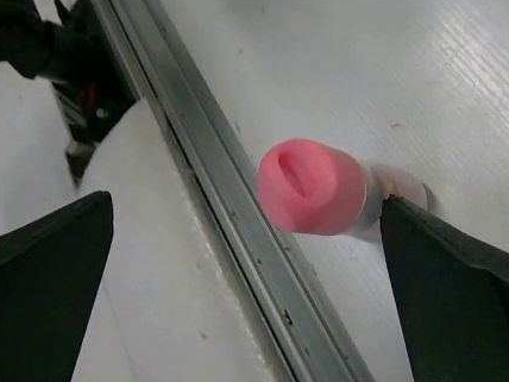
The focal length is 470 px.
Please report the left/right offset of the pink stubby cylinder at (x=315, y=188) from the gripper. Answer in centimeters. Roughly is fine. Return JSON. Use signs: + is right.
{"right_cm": 3}
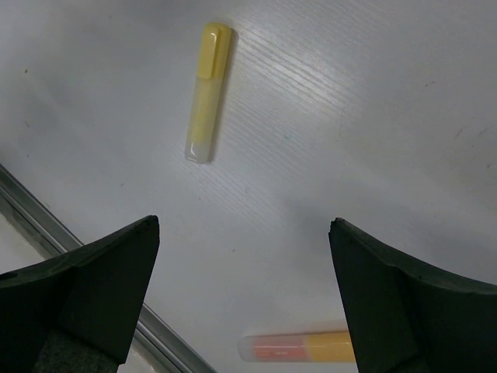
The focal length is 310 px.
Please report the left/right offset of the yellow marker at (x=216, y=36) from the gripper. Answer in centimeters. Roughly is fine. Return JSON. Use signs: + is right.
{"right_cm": -3}
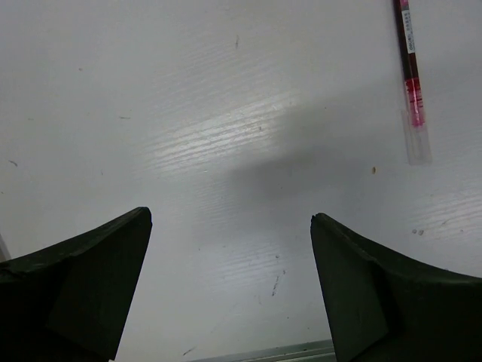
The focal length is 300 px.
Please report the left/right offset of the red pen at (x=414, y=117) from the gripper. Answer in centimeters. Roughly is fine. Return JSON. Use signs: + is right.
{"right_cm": 14}
